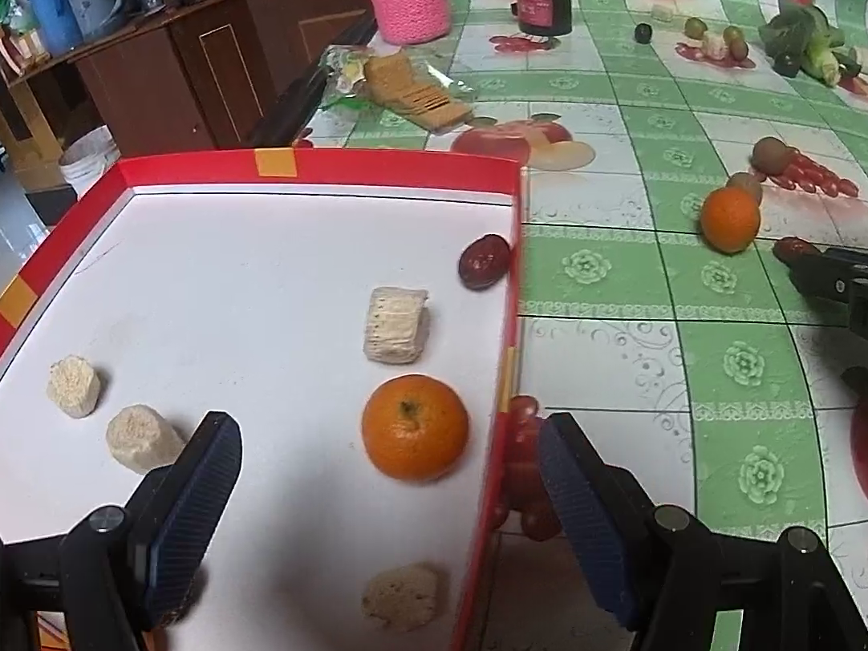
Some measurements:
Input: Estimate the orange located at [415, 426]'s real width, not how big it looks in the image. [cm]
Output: 3.3cm
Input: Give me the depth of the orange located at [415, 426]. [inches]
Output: 5.6in
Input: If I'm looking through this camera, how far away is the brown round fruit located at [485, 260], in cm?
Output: 20.5cm
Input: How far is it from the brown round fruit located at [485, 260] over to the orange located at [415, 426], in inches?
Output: 3.5in
